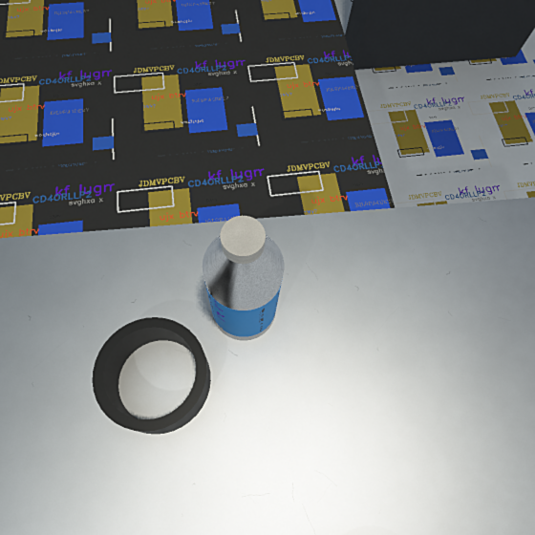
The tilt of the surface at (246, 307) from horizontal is 89 deg.
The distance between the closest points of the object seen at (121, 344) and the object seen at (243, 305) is 0.025 m.
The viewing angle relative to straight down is 23 deg.
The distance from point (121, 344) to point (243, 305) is 0.129 m.
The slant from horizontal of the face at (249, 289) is 61 deg.
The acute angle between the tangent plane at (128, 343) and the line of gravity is 0 deg.
